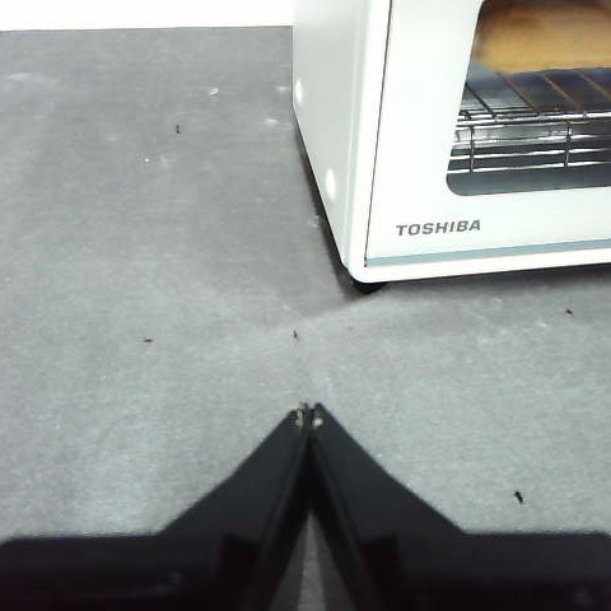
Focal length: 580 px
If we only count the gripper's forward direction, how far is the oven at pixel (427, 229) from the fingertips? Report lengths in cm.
16.2 cm
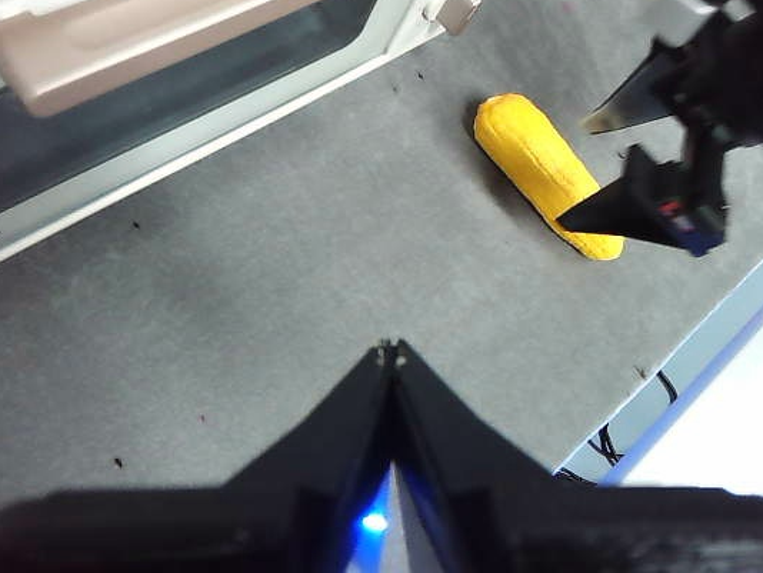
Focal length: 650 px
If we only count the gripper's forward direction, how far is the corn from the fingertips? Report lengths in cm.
30.3 cm
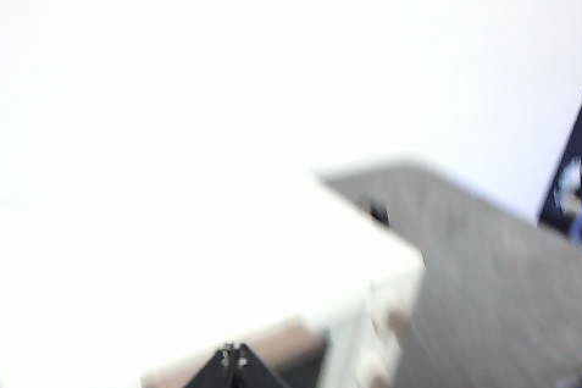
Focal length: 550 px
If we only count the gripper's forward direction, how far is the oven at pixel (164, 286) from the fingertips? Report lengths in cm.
27.9 cm
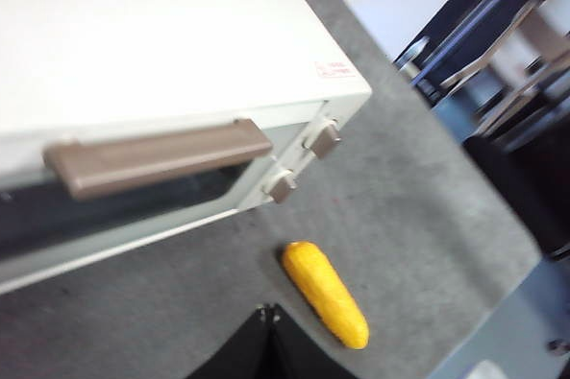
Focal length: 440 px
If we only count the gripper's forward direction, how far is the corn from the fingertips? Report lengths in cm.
31.3 cm
